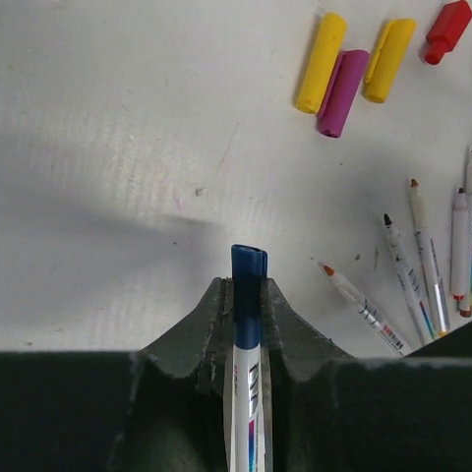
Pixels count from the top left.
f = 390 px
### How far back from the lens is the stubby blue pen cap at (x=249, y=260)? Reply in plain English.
Looks like 0.140 metres.

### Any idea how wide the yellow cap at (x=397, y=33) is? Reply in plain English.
0.014 metres

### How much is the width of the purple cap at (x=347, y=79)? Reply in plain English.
I'd put it at 0.012 metres.

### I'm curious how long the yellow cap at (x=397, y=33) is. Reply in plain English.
About 0.042 metres.

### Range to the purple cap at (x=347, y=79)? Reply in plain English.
Its depth is about 0.180 metres.

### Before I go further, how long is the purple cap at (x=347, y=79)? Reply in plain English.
Looks like 0.041 metres.

